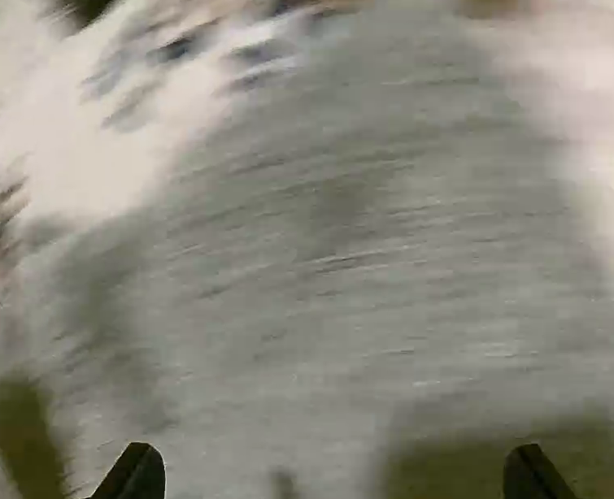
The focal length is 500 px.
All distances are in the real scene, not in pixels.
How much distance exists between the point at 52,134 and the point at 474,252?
12.02 inches

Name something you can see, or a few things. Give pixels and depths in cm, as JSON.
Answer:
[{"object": "pants", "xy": [336, 266], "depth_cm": 18.0}]

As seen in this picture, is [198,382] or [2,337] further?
[2,337]

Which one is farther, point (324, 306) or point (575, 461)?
point (324, 306)

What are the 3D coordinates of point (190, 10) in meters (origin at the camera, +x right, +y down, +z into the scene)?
(-0.067, -0.140, 0.261)

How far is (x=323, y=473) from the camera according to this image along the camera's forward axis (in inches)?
6.63

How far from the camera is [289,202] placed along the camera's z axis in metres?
0.196

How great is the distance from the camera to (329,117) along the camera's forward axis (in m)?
0.193

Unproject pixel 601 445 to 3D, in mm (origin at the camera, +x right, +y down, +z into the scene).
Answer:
(88, 56, 122)

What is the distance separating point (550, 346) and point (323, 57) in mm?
145

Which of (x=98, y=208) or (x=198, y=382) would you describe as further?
(x=98, y=208)

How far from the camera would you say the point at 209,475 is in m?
0.195

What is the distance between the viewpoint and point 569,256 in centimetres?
13.9

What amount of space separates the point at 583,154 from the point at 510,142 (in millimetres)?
25

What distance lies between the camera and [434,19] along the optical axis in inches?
6.95

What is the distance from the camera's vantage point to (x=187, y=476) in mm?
202

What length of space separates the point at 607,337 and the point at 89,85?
12.90 inches

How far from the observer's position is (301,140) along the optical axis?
198 millimetres
